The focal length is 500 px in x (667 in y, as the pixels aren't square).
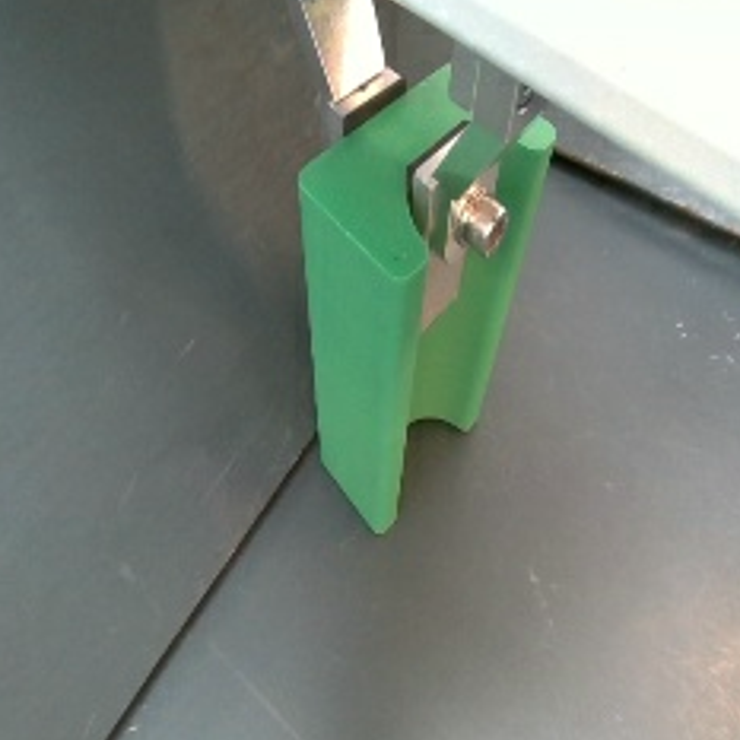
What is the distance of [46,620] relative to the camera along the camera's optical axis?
136 mm

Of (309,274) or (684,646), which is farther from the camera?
(684,646)

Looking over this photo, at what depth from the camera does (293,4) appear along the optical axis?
0.120 meters

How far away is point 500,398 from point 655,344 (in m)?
0.077

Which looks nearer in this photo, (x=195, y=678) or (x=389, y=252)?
(x=389, y=252)

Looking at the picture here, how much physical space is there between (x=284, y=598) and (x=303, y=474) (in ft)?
0.119

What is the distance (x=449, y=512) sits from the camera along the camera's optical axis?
18.7 centimetres

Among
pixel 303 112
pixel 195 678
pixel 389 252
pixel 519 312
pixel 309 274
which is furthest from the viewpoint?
pixel 519 312

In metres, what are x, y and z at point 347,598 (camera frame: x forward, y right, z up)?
(0.173, -0.008, -0.060)

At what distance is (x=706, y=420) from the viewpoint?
206 mm

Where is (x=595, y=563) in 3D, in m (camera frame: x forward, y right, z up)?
(0.178, 0.081, -0.052)

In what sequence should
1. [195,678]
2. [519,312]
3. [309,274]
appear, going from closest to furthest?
[309,274], [195,678], [519,312]

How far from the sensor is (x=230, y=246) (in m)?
0.174

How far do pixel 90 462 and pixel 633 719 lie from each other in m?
0.176

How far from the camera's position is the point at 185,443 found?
6.37 inches

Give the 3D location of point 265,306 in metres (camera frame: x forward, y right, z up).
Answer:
(0.182, -0.038, 0.017)

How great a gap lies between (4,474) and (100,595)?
37 mm

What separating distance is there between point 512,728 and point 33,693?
0.457ft

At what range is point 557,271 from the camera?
24.5 centimetres

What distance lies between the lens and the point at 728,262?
0.816ft

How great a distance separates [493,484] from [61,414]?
0.148 meters

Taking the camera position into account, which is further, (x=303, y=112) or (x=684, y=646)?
(x=303, y=112)

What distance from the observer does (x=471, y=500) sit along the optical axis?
0.190 metres
